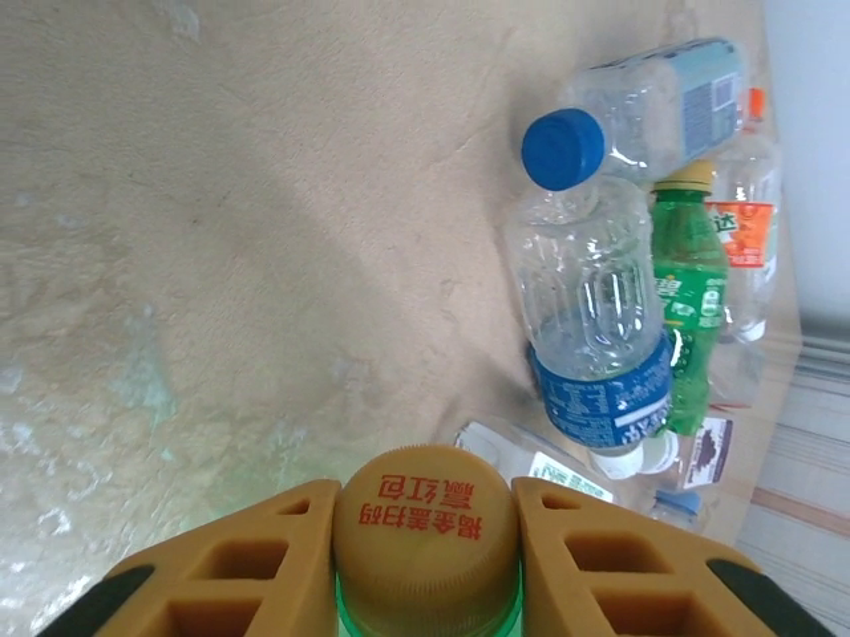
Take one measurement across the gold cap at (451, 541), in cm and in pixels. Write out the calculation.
Real size ≈ 2.7 cm
Edge pixels: (334, 541), (517, 541)
Size in the image = 517 - 334 = 183 px
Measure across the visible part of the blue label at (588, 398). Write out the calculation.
Real size ≈ 6.0 cm
Edge pixels: (545, 406), (670, 385)
Size in the image = √((670 - 545)² + (406 - 385)²) = 127 px
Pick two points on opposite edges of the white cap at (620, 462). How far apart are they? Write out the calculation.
Real size ≈ 2.4 cm
Edge pixels: (597, 466), (641, 460)
Size in the image = √((641 - 597)² + (466 - 460)²) = 44 px
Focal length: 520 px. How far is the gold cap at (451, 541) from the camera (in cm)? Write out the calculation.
Depth = focal length × real size / size in the image = 520 × 2.7 / 183 = 7.7 cm
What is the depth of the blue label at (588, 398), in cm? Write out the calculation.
Depth = focal length × real size / size in the image = 520 × 6.0 / 127 = 24.6 cm
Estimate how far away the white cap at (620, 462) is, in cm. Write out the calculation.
Depth = focal length × real size / size in the image = 520 × 2.4 / 44 = 28.4 cm
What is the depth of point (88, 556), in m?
0.143
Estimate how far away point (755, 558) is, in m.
0.725
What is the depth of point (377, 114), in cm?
18.5
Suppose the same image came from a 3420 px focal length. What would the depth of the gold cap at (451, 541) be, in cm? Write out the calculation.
Depth = focal length × real size / size in the image = 3420 × 2.7 / 183 = 50.5 cm
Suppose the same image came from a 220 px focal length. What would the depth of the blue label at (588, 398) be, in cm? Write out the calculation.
Depth = focal length × real size / size in the image = 220 × 6.0 / 127 = 10.4 cm
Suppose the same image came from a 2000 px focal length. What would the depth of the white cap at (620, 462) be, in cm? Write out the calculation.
Depth = focal length × real size / size in the image = 2000 × 2.4 / 44 = 109.1 cm
